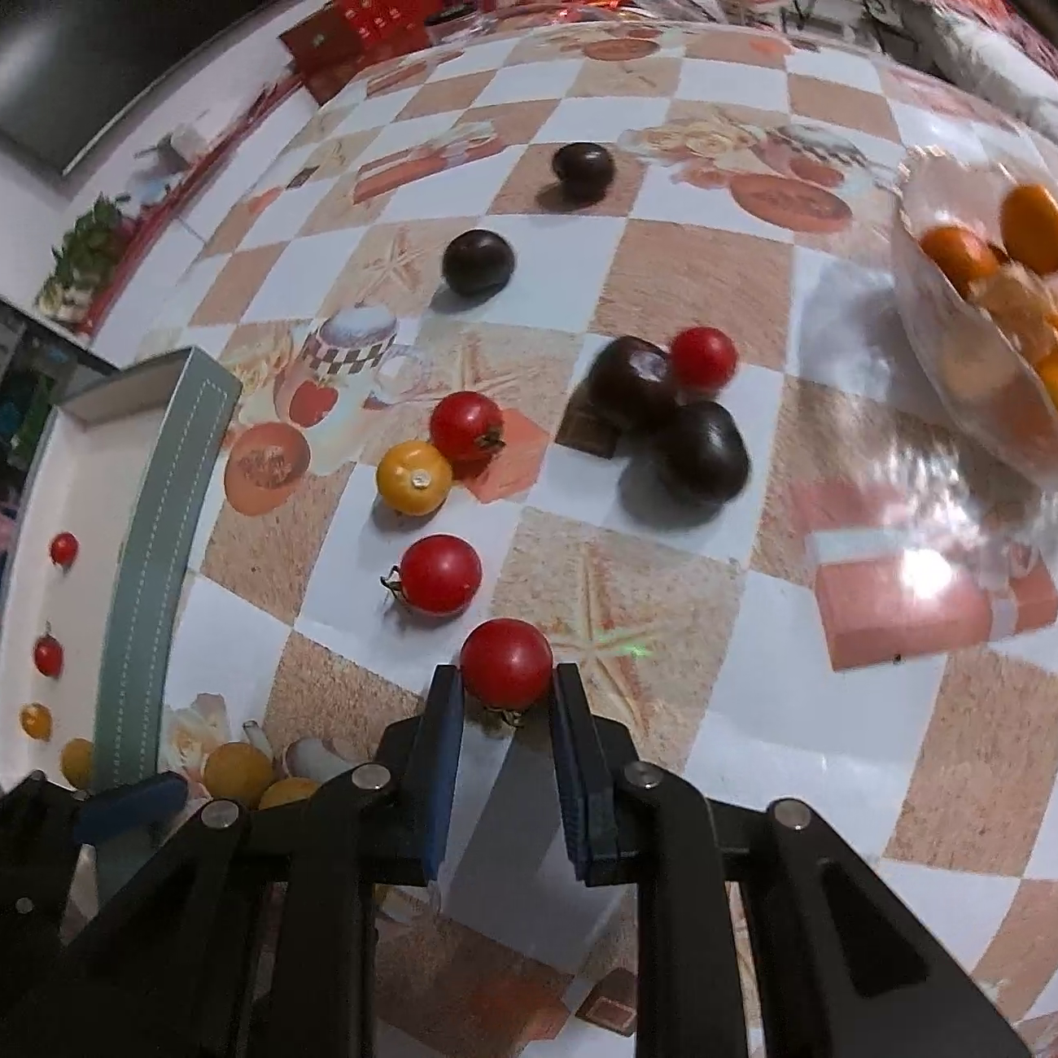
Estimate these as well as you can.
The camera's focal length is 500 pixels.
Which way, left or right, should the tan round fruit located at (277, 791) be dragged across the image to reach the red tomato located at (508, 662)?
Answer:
right
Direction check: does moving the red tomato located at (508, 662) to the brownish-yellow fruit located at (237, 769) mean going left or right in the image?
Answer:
left
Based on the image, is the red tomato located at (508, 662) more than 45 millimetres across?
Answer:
no
